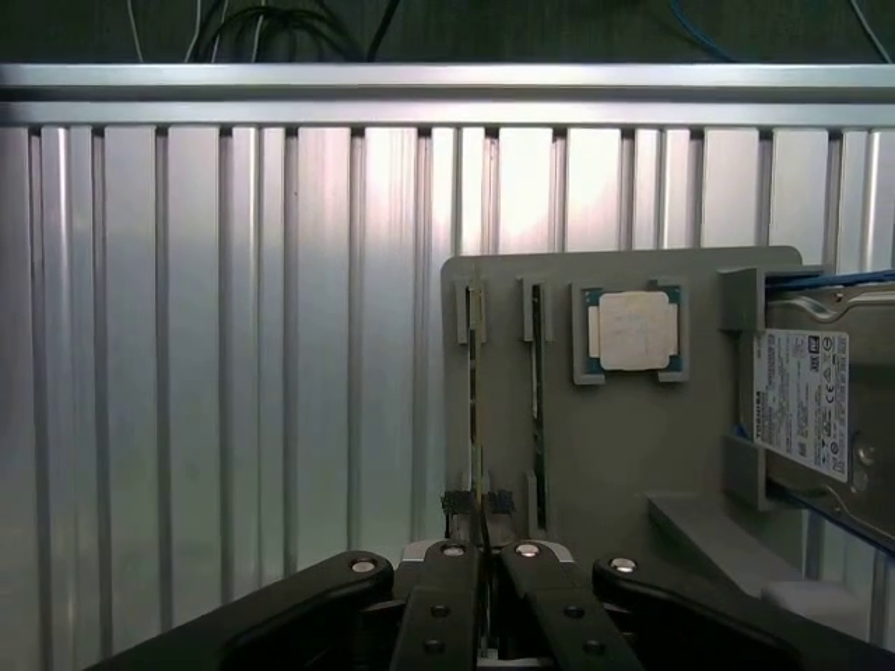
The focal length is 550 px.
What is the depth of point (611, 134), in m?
0.321
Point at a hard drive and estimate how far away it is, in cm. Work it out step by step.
Location: (825, 404)
Opposite edges: (823, 278), (823, 513)
Size in the image = 513 - 278 = 235 px
Physical size ~ 10.4 cm
Distance from the camera = focal length * physical size / size in the image = 550 * 10.4 / 235 = 24.3 cm
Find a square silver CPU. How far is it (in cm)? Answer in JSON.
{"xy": [628, 330], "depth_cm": 30.1}
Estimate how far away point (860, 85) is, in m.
0.312
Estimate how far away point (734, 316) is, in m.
0.296
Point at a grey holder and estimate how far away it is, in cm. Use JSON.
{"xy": [617, 474], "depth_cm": 31.8}
